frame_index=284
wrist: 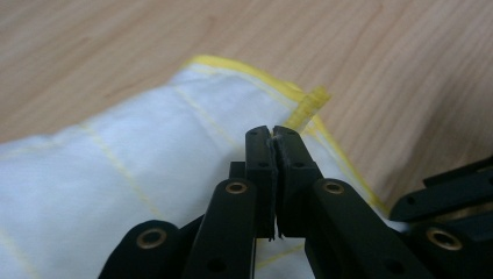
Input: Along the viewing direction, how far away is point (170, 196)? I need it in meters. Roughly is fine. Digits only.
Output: 0.13
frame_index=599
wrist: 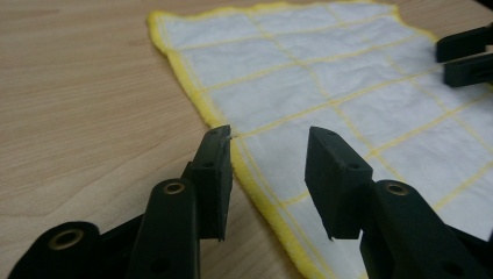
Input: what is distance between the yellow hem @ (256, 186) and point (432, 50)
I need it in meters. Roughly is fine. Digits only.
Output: 0.27
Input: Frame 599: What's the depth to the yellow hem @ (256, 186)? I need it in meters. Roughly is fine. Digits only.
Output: 0.14
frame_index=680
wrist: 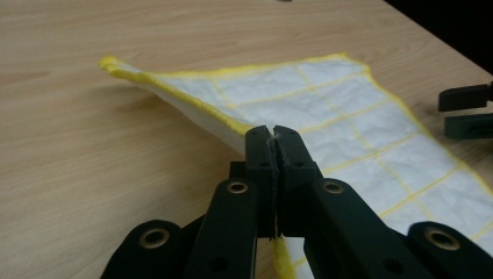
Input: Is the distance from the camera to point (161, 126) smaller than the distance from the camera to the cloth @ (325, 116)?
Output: Yes.
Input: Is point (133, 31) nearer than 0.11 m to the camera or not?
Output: No.
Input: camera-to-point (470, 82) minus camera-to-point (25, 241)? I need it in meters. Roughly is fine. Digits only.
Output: 0.24
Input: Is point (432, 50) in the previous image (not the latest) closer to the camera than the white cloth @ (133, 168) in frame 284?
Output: No.
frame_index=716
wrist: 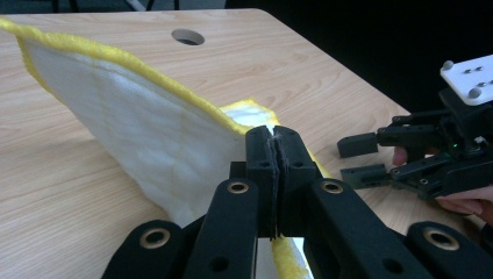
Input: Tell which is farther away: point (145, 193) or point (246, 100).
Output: point (246, 100)
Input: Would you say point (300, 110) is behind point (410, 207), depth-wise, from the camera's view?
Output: Yes.
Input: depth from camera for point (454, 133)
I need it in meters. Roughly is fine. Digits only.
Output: 0.22
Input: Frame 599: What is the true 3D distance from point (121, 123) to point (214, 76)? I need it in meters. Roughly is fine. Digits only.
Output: 0.07
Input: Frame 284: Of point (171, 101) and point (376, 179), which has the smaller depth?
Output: point (376, 179)
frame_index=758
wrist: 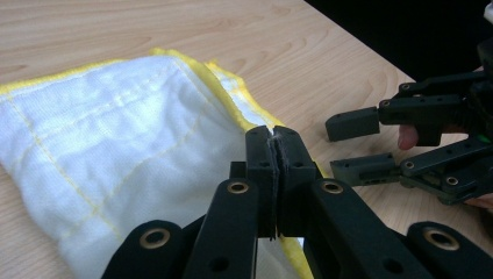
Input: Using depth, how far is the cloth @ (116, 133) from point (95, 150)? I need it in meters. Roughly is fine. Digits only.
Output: 0.02
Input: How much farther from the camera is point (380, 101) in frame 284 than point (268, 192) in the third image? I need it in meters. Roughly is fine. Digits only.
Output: 0.07
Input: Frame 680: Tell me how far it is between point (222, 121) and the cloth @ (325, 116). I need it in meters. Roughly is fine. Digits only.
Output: 0.13
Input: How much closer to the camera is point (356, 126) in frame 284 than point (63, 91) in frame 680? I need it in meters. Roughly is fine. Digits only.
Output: 0.04
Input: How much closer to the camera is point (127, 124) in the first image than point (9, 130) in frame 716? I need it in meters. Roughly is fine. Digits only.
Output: 0.05
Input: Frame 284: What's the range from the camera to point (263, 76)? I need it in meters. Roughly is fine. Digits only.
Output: 0.16
